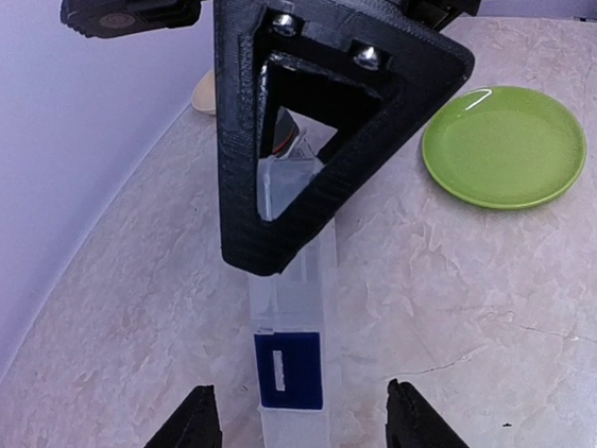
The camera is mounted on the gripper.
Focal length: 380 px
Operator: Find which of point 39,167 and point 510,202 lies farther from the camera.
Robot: point 39,167
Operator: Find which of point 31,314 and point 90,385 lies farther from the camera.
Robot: point 31,314
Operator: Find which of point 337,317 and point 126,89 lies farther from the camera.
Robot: point 126,89
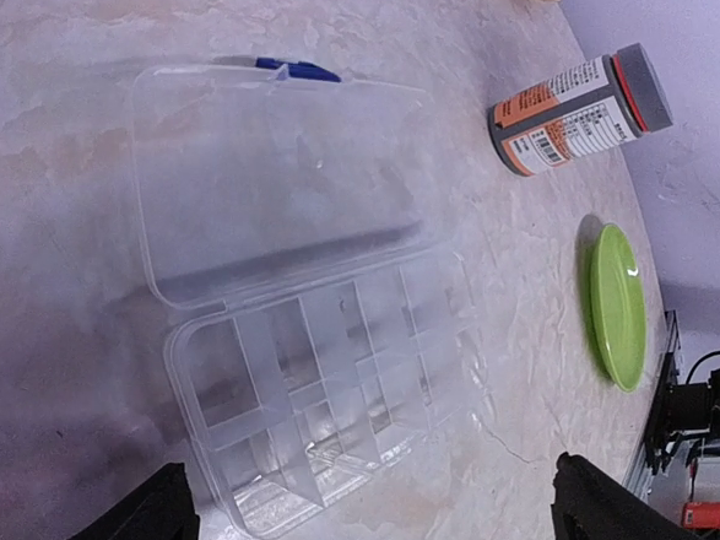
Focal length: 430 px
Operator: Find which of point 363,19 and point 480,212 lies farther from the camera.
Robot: point 480,212
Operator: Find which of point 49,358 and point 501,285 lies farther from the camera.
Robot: point 501,285
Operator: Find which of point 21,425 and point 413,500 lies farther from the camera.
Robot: point 413,500
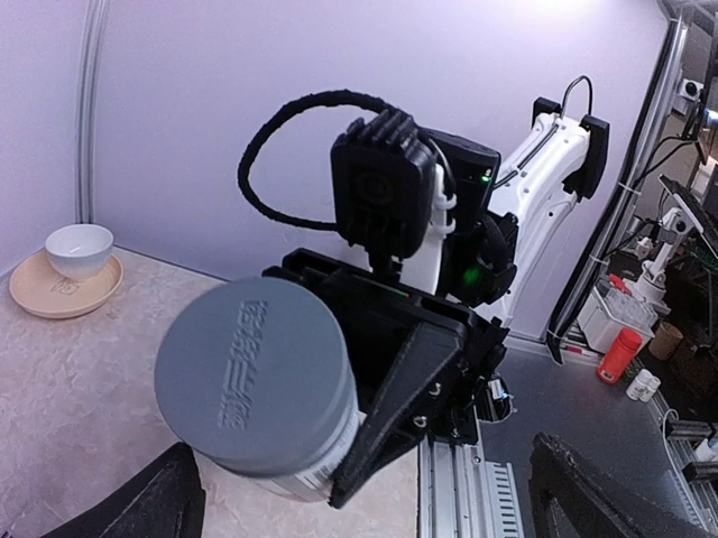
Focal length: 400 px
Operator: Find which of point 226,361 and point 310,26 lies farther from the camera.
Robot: point 310,26
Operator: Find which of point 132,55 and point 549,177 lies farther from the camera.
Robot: point 132,55
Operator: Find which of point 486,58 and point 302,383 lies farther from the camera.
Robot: point 486,58
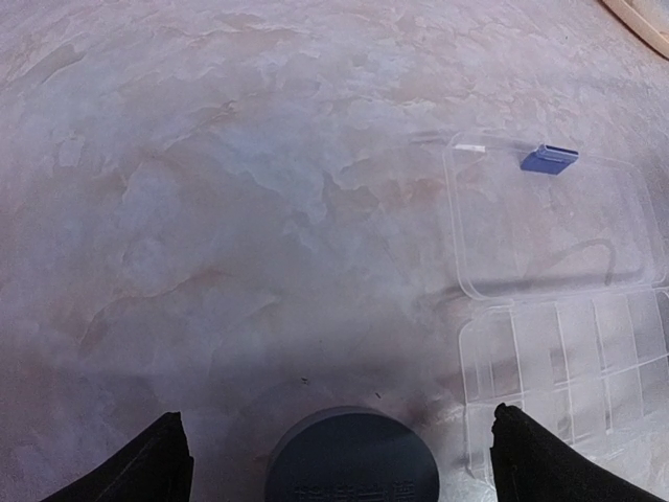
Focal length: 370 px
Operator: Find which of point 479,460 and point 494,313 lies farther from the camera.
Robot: point 494,313
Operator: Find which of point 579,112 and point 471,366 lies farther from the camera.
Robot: point 579,112
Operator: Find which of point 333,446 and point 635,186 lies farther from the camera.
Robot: point 635,186
